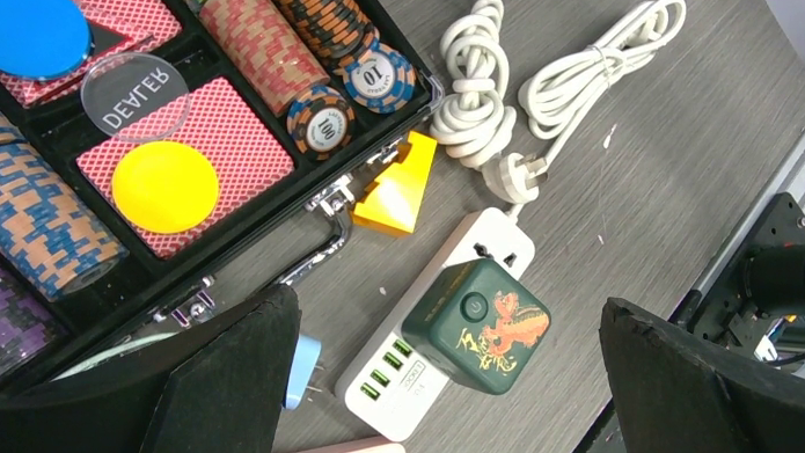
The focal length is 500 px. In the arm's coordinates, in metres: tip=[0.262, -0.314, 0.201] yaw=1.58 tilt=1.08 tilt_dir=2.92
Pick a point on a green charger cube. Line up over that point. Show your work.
Green charger cube: at (481, 327)
Spot straight below the gripper: (339, 314)
Error right in the picture ≈ 0.057 m
Error up in the picture ≈ -0.008 m
Picture right, in the arm's axes = (cos(yaw), sin(yaw)) = (cos(1.58), sin(1.58)) = (-0.009, 1.000)
Picture up, in the arm's axes = (-sin(yaw), cos(yaw)) = (-1.000, -0.009)
Move = error right × picture right + error up × picture up = 0.057 × (-0.009, 1.000) + (-0.008) × (-1.000, -0.009) = (0.007, 0.057) m
Goal = tip + move = (0.262, -0.314) + (0.007, 0.057) = (0.269, -0.257) m
Distance to move = √(0.007² + 0.057²) = 0.057 m
Lined up already (within 0.02 m)? 0.057 ≥ 0.02, so no
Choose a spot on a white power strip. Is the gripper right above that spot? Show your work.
White power strip: at (481, 243)
Spot straight below the gripper: (339, 314)
Error right in the picture ≈ 0.085 m
Error up in the picture ≈ 0.046 m
Picture right, in the arm's axes = (cos(yaw), sin(yaw)) = (cos(1.58), sin(1.58)) = (-0.009, 1.000)
Picture up, in the arm's axes = (-sin(yaw), cos(yaw)) = (-1.000, -0.009)
Move = error right × picture right + error up × picture up = 0.085 × (-0.009, 1.000) + 0.046 × (-1.000, -0.009) = (-0.047, 0.085) m
Goal = tip + move = (0.262, -0.314) + (-0.047, 0.085) = (0.215, -0.229) m
Distance to move = √((-0.047)² + 0.085²) = 0.097 m
Lined up (within 0.02 m)? 0.097 ≥ 0.02, so no
